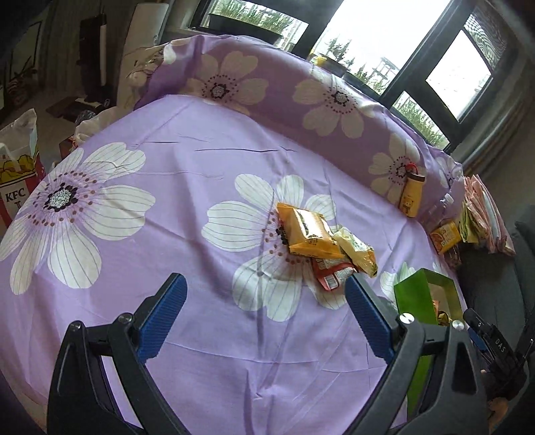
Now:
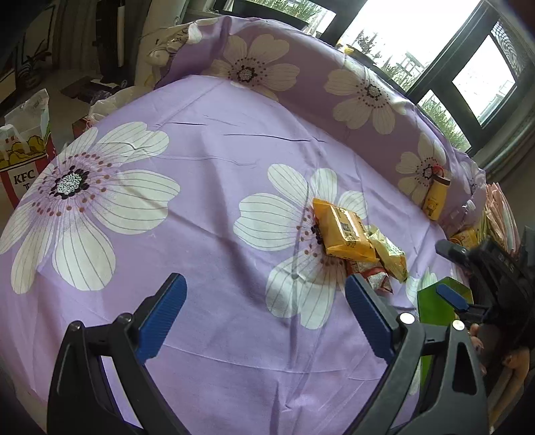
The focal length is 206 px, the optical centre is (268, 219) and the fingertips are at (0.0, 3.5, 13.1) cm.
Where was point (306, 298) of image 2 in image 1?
[272, 293]
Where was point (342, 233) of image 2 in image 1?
[303, 232]
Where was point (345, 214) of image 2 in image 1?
[308, 215]
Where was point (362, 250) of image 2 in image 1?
[325, 247]
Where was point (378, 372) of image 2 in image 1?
[355, 364]
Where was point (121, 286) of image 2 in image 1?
[107, 284]
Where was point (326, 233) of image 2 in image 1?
[290, 233]
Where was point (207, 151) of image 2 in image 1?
[179, 166]
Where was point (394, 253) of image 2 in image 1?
[361, 249]
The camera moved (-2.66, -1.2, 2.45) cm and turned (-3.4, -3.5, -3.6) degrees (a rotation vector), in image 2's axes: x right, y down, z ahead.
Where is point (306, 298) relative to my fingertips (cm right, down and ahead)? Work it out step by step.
Match in image 1: (272, 293)
Lens distortion: too large to triangulate
Depth: about 20.2 cm
Right of the camera: about 4.0 cm
Down from the camera: about 8.3 cm
Offset = (right, down, depth) - fingertips = (4.0, 8.3, 20.2) - (0.0, 3.5, 13.1) = (4.0, 4.8, 7.1) cm
Is that point where the fingertips would close? no
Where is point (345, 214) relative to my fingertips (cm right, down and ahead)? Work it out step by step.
Match in image 1: (308, 215)
Lens distortion: too large to triangulate
Depth: about 25.9 cm
Right of the camera: about 10.3 cm
Down from the camera: about -0.6 cm
Offset = (right, down, depth) - fingertips = (10.3, -0.6, 25.9) - (0.0, 3.5, 13.1) = (10.3, -4.1, 12.8) cm
Is that point where the fingertips would close? no
